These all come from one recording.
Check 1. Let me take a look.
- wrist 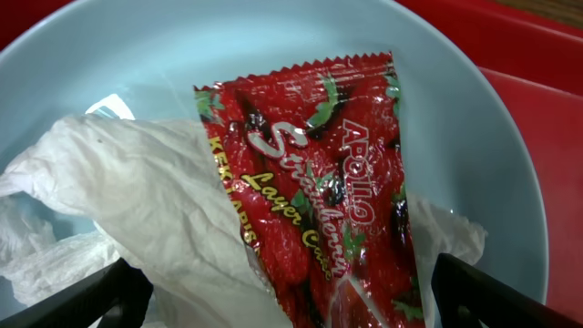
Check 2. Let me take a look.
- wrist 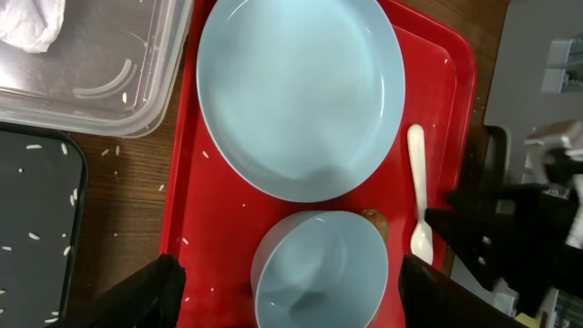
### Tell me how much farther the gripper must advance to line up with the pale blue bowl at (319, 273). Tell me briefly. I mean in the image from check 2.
Something like 13.2 cm.

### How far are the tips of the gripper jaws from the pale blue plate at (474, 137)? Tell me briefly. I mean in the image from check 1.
The gap is 8.2 cm.

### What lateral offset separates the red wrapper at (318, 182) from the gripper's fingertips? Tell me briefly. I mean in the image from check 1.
1.0 cm right.

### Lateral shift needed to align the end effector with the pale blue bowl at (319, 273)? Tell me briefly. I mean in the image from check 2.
Estimate: 2.6 cm right.

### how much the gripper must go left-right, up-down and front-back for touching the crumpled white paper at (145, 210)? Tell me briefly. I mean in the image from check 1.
Should be 4.5 cm left, 1.9 cm up and 0.5 cm forward.

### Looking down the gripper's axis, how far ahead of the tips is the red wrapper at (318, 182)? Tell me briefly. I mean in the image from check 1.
1.5 cm or so.

